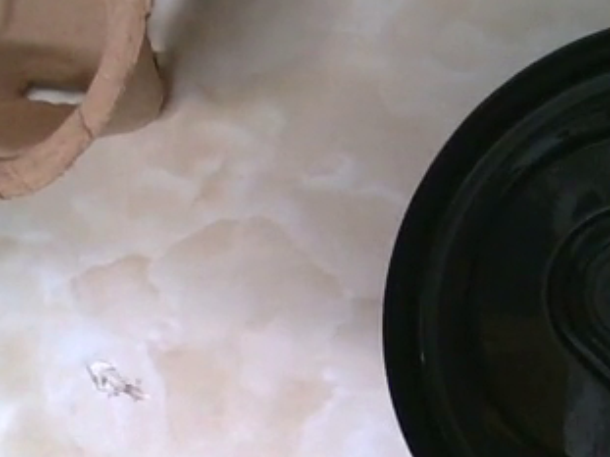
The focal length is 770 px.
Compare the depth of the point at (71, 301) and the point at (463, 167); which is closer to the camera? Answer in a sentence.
It looks like the point at (463, 167) is nearer.
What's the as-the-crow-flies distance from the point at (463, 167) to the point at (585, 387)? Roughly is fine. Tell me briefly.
49 millimetres
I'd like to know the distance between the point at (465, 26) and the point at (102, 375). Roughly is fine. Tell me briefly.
About 119 millimetres.
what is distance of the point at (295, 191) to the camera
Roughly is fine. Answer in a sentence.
It's 179 millimetres away.
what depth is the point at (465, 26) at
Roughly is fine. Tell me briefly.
Estimated at 170 millimetres.
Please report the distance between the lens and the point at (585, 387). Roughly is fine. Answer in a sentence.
The depth is 142 millimetres.
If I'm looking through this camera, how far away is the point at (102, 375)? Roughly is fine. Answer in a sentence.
The depth is 190 millimetres.
